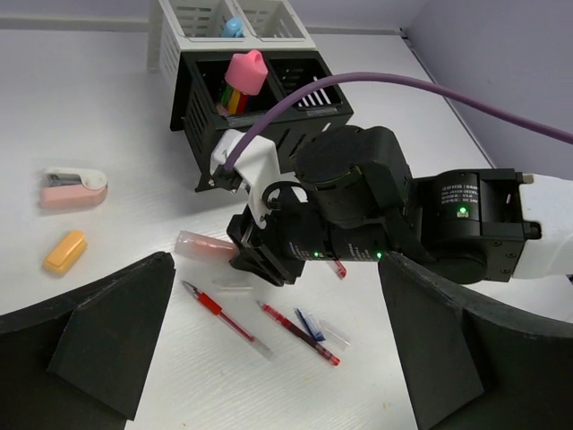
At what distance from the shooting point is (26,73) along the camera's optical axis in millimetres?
437

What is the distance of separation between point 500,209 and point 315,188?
132 mm

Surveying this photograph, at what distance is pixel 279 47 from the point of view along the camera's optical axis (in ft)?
1.45

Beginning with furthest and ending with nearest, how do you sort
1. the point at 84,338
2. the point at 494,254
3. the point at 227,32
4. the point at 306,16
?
1. the point at 306,16
2. the point at 227,32
3. the point at 494,254
4. the point at 84,338

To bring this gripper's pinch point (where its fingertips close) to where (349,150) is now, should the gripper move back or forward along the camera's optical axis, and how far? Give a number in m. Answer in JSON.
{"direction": "forward", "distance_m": 0.083}

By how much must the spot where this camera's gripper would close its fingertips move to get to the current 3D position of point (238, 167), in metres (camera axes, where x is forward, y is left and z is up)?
(0.129, 0.034, 0.058)

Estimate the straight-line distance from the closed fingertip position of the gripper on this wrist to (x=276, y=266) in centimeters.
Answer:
19.0

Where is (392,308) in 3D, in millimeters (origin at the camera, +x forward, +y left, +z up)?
(138, -41, -35)

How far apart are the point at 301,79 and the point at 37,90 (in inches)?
13.23

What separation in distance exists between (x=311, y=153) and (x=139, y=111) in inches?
13.00

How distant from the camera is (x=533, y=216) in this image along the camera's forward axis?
9.02 inches

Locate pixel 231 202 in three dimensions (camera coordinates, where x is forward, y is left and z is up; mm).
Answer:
(465, 76, 23)

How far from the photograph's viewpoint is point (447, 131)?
0.73m

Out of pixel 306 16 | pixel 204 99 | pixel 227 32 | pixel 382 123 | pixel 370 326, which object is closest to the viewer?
pixel 204 99

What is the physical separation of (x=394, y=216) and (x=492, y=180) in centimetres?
7.9

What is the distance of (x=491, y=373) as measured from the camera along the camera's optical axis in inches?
2.73

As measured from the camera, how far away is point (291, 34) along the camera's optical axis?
1.592 feet

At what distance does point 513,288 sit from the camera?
601mm

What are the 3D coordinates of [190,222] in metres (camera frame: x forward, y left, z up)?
(0.432, 0.122, -0.003)

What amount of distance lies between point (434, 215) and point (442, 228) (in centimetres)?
1.3

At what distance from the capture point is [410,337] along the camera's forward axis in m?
0.12

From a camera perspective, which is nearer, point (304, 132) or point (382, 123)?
point (304, 132)

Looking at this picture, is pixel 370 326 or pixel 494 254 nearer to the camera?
pixel 494 254

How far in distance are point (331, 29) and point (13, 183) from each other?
658mm

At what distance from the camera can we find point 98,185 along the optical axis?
38.4 cm

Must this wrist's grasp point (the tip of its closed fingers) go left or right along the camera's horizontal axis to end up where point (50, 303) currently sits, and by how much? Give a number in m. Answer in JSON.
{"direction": "left", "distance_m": 0.057}

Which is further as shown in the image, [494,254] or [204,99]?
[204,99]
